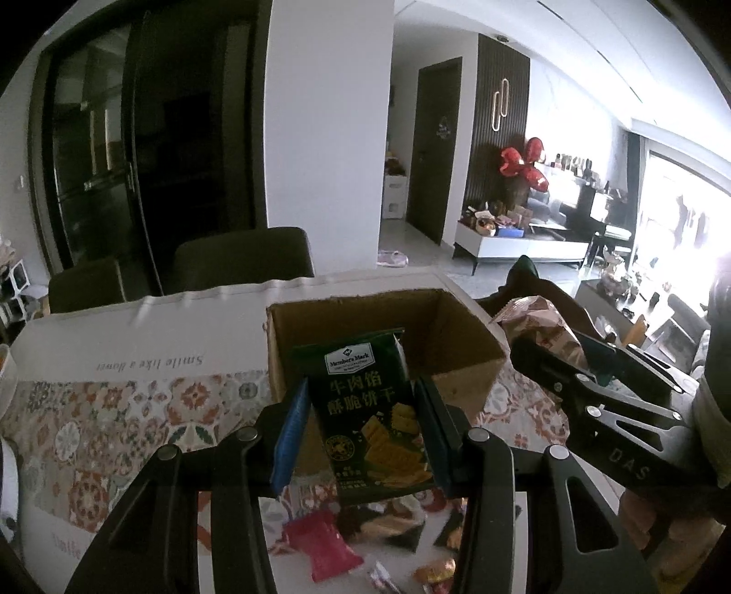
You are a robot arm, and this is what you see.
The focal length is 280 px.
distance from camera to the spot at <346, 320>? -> Its depth is about 13.5 in.
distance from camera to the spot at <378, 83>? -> Its depth is about 40.2 in.
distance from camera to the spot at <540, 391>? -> Its depth is about 15.8 in.
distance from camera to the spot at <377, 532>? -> Its depth is about 8.7 in.
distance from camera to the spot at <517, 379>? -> Its depth is about 16.8 in.
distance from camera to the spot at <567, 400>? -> Its depth is about 3.9 in.
